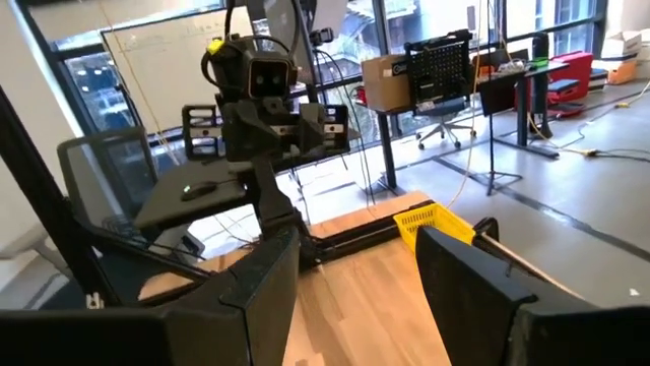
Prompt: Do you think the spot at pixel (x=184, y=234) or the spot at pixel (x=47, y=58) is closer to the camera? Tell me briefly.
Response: The spot at pixel (x=184, y=234), I think.

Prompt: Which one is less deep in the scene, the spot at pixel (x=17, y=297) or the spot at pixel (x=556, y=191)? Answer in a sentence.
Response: The nearer one is the spot at pixel (x=556, y=191).

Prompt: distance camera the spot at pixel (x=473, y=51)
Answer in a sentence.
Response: It's about 254cm away.

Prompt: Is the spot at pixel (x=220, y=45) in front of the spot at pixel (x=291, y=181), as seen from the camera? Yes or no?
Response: Yes.

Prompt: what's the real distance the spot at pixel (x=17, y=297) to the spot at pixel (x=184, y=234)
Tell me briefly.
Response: Looks like 249cm.

